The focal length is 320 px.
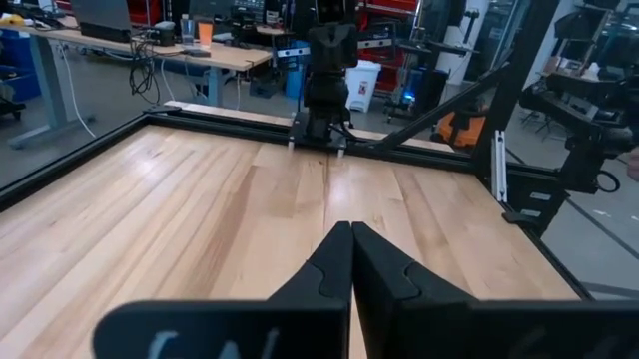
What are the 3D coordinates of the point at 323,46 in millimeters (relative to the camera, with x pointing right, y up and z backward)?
(3, 192, -453)

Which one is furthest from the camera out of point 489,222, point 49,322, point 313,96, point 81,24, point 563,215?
point 563,215

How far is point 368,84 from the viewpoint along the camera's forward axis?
3784 millimetres

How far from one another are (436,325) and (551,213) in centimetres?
86.9

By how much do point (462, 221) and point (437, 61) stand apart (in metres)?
3.614

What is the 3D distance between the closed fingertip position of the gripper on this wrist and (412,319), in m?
0.056

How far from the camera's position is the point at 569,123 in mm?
693

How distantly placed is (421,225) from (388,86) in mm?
3886

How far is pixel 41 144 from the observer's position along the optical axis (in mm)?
2248

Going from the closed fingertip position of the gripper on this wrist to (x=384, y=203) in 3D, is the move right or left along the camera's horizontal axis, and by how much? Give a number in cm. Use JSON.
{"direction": "right", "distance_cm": 9.5}

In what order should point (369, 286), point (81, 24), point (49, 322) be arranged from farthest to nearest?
point (81, 24)
point (49, 322)
point (369, 286)

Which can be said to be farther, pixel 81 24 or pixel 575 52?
pixel 575 52

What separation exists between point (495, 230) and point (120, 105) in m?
3.351

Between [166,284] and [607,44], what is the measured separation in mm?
5633

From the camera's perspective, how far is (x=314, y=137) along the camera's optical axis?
694 mm

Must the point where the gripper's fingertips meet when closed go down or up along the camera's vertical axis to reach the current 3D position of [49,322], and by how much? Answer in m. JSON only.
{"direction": "down", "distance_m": 0.101}

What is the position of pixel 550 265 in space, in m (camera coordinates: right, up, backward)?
(0.329, -0.120, -0.461)

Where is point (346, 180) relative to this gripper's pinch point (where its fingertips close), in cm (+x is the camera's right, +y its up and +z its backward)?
(3.5, 2.2, -48.7)

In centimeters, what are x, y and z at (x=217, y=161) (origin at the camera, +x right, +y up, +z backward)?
(-19.0, 3.9, -58.4)

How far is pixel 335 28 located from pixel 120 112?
3005 mm

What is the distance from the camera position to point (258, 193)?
510mm

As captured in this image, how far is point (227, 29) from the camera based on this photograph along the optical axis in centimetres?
221.3

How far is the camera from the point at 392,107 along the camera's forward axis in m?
3.911

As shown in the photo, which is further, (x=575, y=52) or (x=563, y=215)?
(x=575, y=52)

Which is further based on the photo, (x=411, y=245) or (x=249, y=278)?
(x=411, y=245)

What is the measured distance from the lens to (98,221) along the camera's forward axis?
1.289ft

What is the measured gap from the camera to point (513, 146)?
3.665 metres
